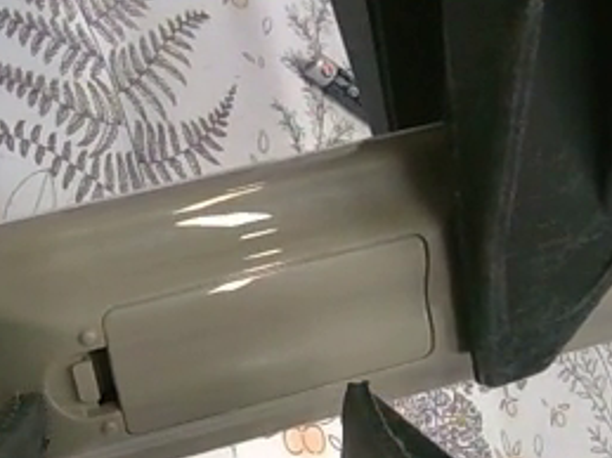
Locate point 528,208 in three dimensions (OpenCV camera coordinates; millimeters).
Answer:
(34, -3, 150)

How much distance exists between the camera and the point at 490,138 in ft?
0.463

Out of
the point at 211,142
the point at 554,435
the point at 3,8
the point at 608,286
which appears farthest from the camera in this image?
the point at 554,435

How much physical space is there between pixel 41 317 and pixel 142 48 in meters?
0.184

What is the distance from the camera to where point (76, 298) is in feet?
0.465

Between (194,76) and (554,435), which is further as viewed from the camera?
(554,435)

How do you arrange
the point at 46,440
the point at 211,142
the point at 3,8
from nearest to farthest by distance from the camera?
1. the point at 46,440
2. the point at 3,8
3. the point at 211,142

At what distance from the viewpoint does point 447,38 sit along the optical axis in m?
0.142

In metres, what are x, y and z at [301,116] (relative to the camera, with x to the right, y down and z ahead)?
(-0.002, -0.040, 0.344)

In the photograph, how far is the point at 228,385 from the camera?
0.151 metres

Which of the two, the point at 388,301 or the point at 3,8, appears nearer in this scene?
the point at 388,301

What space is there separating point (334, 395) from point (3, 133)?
149 mm

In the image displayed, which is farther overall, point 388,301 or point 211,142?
point 211,142

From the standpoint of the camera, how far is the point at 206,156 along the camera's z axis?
30.8cm

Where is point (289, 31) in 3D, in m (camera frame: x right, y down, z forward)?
(-0.007, -0.074, 0.358)

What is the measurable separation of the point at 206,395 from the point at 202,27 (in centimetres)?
20.6

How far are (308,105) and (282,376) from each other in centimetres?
20.7

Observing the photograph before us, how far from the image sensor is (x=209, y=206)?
0.491ft

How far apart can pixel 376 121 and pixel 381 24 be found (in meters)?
0.019

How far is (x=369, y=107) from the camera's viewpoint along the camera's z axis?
183 mm

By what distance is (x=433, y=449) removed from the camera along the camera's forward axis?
118 mm

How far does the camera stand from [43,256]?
0.466ft

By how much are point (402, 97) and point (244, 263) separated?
4.8 cm
